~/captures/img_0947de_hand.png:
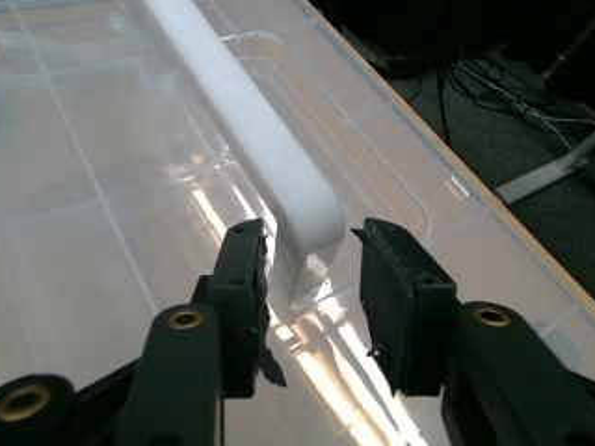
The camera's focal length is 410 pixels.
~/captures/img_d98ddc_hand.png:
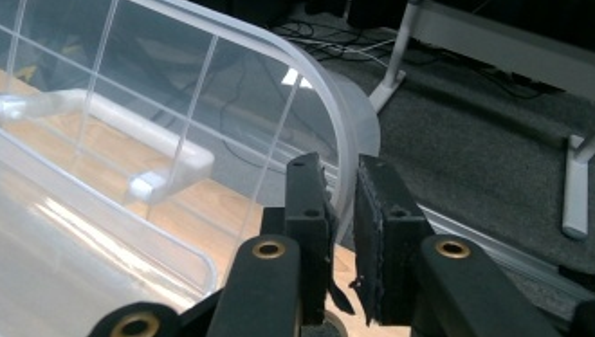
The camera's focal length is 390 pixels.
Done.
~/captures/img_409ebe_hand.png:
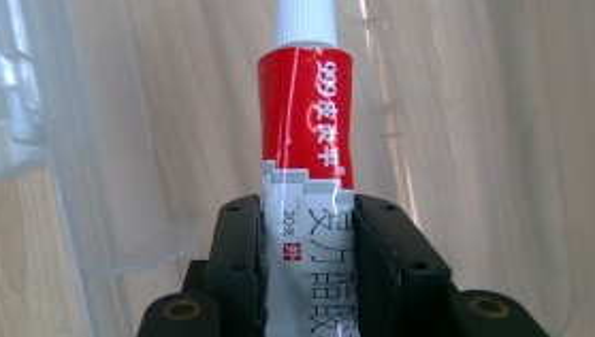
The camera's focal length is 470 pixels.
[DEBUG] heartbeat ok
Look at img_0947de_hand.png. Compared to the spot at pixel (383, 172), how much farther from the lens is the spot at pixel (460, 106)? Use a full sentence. With the spot at pixel (383, 172) set to zero depth, the spot at pixel (460, 106) sits at 120.5 centimeters.
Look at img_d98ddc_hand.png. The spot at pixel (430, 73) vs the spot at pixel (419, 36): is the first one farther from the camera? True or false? True
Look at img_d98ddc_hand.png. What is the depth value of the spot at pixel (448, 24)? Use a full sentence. The spot at pixel (448, 24) is at a depth of 134.3 centimeters.
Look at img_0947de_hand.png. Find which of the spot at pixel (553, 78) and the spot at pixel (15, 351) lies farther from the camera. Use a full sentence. Of the spot at pixel (553, 78) and the spot at pixel (15, 351), the more remote from the camera is the spot at pixel (553, 78).
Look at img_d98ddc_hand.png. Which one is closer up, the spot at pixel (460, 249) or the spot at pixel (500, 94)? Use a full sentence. Comparing the spot at pixel (460, 249) and the spot at pixel (500, 94), the smaller distance from the camera belongs to the spot at pixel (460, 249).
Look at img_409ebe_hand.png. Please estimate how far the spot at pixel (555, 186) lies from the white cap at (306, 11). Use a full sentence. Measured point to point, the spot at pixel (555, 186) and the white cap at (306, 11) are 16.2 centimeters apart.
